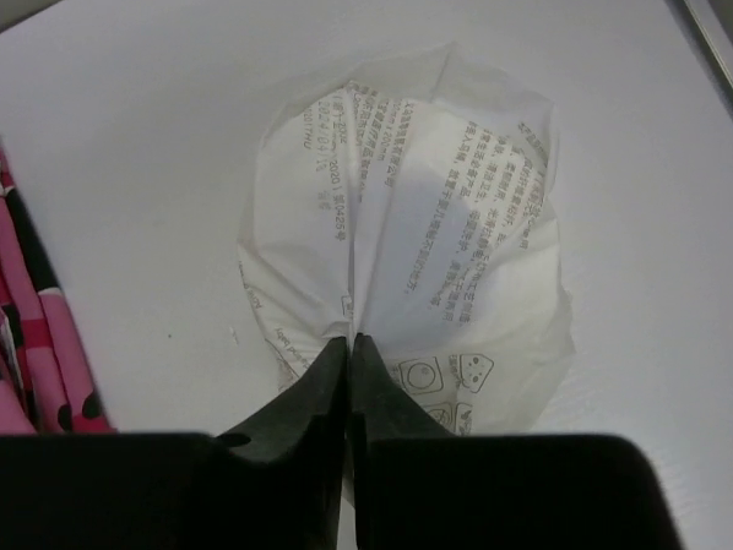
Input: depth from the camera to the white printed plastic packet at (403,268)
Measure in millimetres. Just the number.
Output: 159
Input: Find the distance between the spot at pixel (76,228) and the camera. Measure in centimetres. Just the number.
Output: 26.1
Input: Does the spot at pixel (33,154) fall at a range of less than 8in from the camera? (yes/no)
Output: No
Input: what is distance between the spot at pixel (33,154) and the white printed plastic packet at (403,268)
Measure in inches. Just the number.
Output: 9.1
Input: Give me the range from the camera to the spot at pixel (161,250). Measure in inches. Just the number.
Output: 10.1
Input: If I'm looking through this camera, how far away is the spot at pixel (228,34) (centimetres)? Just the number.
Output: 26.2
